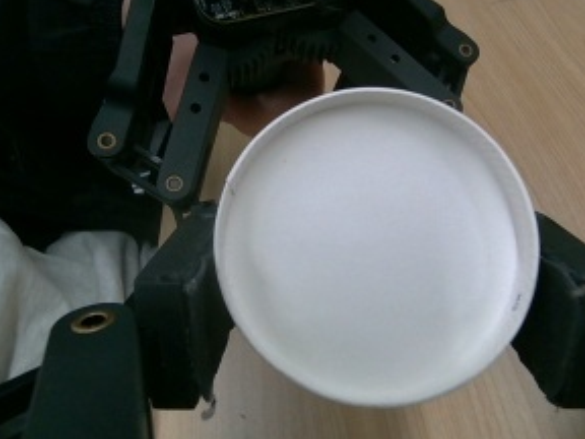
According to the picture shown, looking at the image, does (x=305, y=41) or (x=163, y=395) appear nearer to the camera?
(x=163, y=395)

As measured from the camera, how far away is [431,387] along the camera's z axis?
0.071 m

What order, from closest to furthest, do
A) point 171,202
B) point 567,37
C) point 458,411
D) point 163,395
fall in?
1. point 163,395
2. point 171,202
3. point 458,411
4. point 567,37

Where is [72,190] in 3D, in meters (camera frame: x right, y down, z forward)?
(-0.155, -0.021, 0.324)

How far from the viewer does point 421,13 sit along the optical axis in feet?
0.446

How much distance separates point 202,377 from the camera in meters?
0.076

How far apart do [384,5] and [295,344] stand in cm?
11.6

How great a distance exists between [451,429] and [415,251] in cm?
15.7

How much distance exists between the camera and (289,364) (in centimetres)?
7.4

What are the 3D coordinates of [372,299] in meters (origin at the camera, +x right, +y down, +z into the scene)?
(0.014, 0.014, 0.075)

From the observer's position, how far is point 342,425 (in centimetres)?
21.1

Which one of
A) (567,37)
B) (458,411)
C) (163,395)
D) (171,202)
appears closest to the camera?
(163,395)

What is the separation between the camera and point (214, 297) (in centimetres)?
8.0

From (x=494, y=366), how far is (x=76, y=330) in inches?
7.69

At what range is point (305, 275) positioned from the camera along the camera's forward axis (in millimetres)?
77

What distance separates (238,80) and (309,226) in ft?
0.244

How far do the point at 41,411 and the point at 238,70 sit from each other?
0.104m

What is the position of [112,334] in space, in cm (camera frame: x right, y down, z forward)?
(-2.6, 1.7, 6.6)

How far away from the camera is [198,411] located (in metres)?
0.238

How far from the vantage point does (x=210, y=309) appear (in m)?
0.079

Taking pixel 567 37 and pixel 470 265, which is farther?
pixel 567 37

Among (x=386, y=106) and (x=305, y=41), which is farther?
(x=305, y=41)

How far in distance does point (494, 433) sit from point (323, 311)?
161mm
